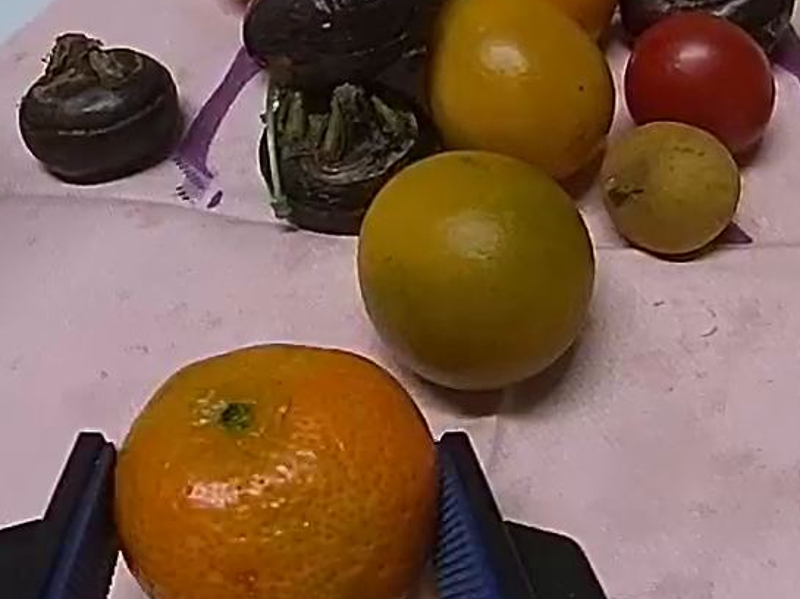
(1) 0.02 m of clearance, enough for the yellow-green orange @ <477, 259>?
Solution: No
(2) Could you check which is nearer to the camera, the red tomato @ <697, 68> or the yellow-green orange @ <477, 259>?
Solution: yellow-green orange
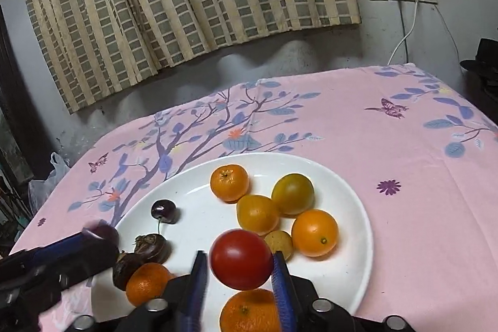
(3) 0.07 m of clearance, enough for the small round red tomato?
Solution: Yes
